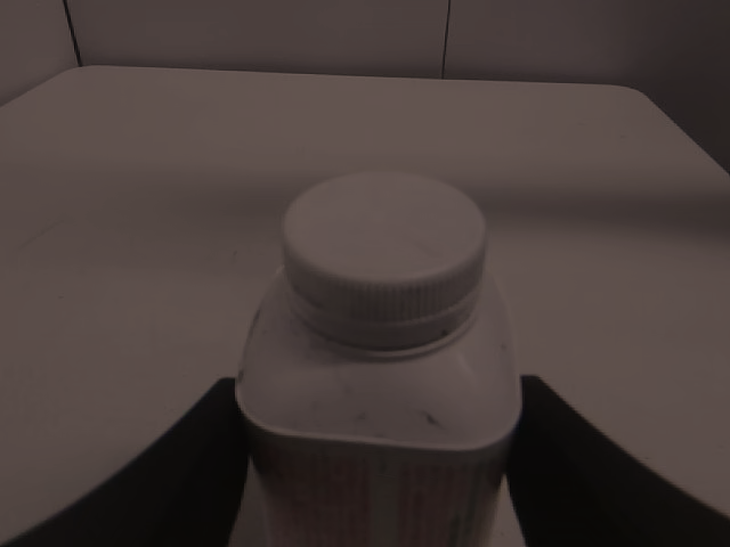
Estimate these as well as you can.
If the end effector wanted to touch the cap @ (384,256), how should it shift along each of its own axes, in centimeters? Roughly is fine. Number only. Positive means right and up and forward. +0, +4, -1
